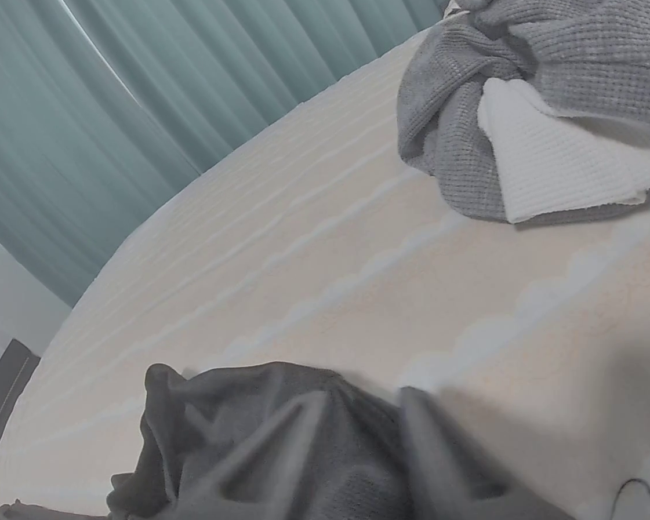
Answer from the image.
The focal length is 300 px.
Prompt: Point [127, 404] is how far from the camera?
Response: Approximately 0.234 m.

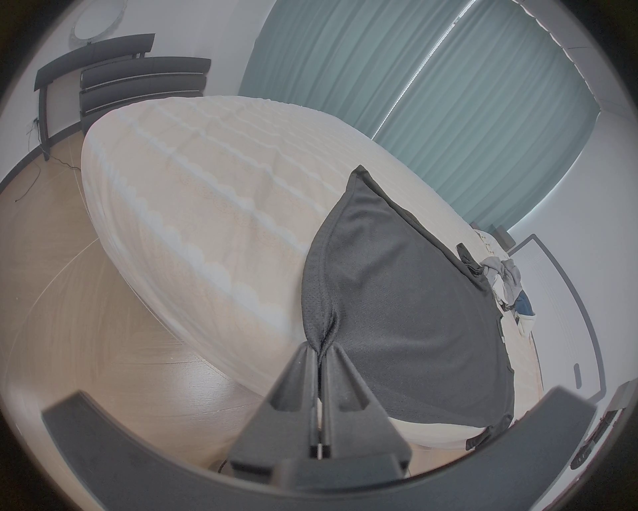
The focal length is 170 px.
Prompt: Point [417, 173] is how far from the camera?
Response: Approximately 1.394 m.

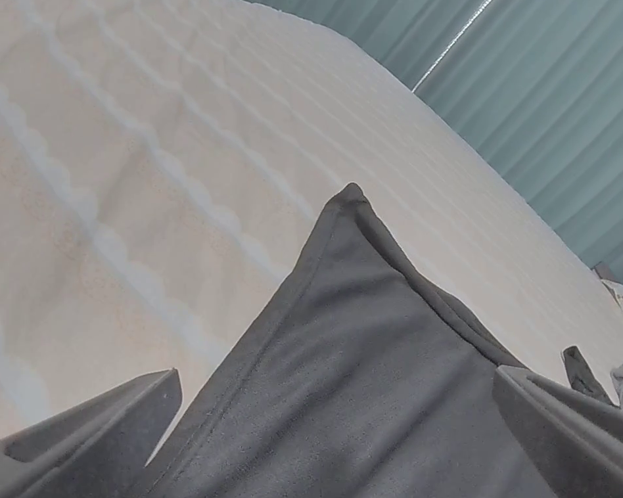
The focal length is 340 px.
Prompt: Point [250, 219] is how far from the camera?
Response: Approximately 0.243 m.

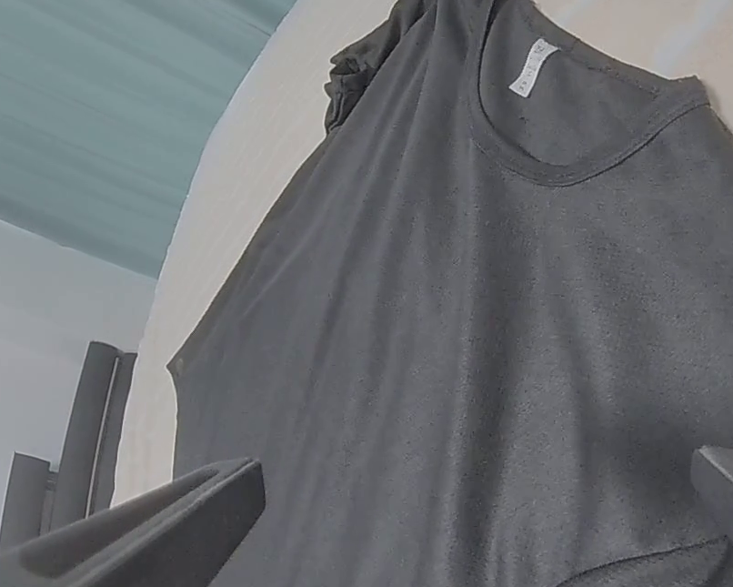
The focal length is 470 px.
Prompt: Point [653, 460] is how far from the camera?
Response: Approximately 0.116 m.

